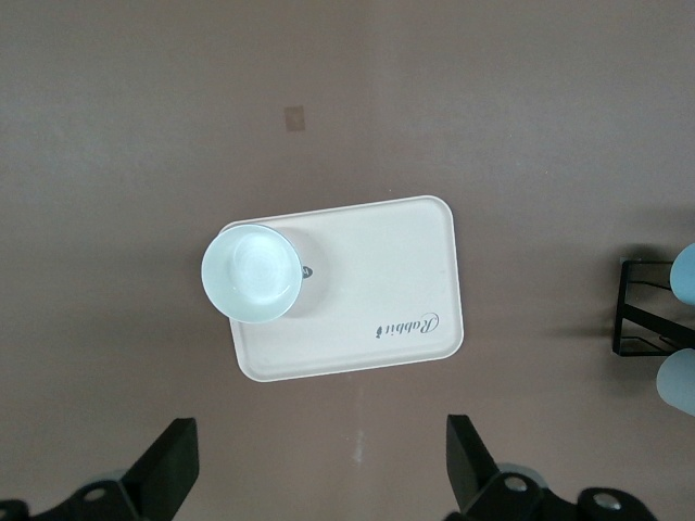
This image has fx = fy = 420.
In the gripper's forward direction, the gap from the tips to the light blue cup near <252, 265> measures 37.7 cm.
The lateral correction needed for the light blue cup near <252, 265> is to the left.
